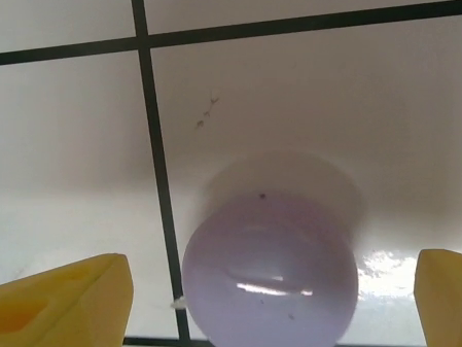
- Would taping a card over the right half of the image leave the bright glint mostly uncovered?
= no
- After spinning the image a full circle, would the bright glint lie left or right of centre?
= right
